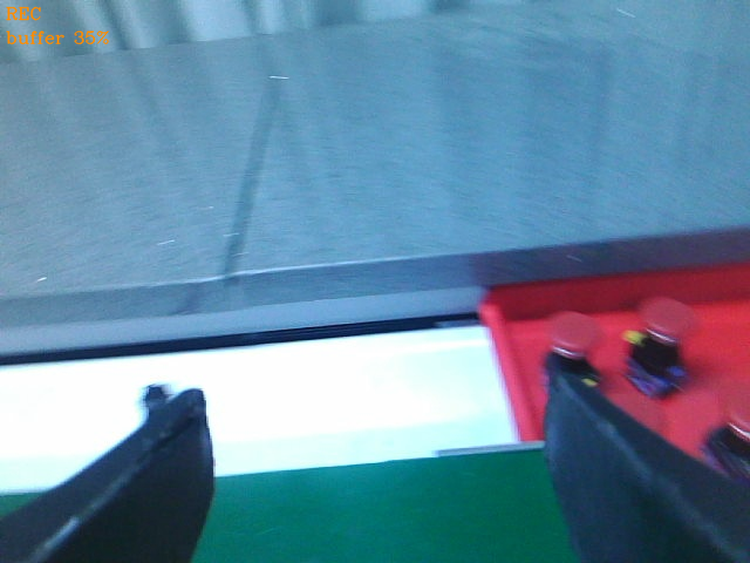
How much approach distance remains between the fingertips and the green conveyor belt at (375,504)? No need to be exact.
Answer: The approach depth from the fingertips to the green conveyor belt at (375,504) is about 17 cm.
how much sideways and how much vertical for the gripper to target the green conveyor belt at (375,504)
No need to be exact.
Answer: You point straight at the green conveyor belt at (375,504) after moving 0 cm left and 18 cm down.
